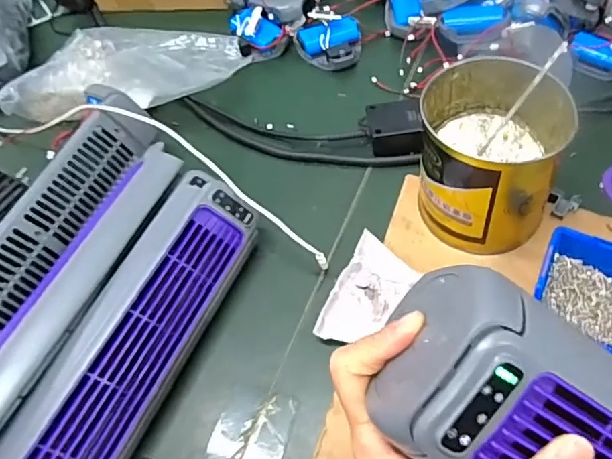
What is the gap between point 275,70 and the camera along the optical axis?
0.635m

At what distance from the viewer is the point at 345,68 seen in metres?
0.611

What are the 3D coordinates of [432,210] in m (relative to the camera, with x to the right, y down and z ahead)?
(0.115, -0.018, 0.464)

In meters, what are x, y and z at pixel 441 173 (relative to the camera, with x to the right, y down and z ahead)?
(0.112, -0.046, 0.420)

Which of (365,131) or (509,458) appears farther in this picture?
(365,131)

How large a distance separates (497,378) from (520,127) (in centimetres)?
33.5

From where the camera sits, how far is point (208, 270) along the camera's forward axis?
1.498 feet

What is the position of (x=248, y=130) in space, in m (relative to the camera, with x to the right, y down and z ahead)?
(-0.056, -0.106, 0.582)

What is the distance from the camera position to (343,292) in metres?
0.459

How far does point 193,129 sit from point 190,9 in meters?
0.212

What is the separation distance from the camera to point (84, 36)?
0.679 m

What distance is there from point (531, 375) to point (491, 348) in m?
0.019

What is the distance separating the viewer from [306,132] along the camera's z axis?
0.571 m

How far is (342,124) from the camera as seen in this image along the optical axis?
568 millimetres

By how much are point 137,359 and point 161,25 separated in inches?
18.82

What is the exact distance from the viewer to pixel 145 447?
43.2 centimetres

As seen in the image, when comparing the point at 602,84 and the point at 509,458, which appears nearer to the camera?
the point at 509,458

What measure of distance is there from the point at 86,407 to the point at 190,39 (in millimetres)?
412

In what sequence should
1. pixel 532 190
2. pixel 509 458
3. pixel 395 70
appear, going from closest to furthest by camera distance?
1. pixel 509 458
2. pixel 532 190
3. pixel 395 70

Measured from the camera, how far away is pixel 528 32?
20.68 inches

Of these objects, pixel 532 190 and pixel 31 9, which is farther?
pixel 31 9

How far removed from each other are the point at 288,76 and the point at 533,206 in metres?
0.331

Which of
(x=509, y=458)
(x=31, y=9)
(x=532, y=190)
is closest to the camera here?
(x=509, y=458)
